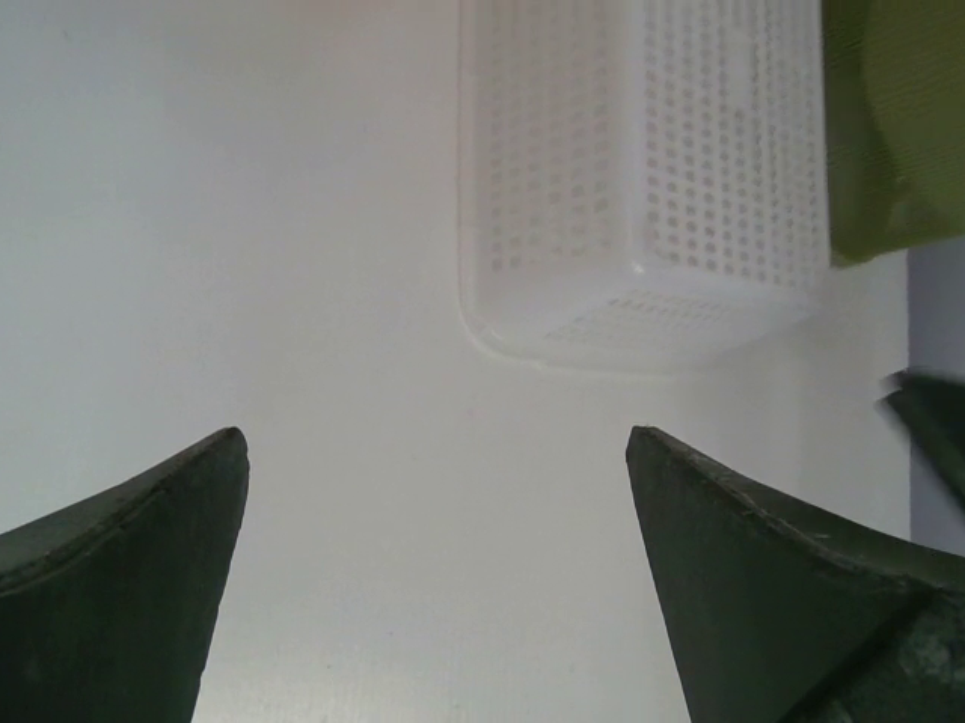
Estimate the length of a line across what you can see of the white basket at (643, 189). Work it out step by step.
Real span ≈ 24.0 cm
Opposite edges: (460, 185), (825, 185)
Apparent span = 825 - 460 = 365 px
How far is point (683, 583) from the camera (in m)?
0.12
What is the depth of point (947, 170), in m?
0.50
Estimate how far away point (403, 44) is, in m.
0.37
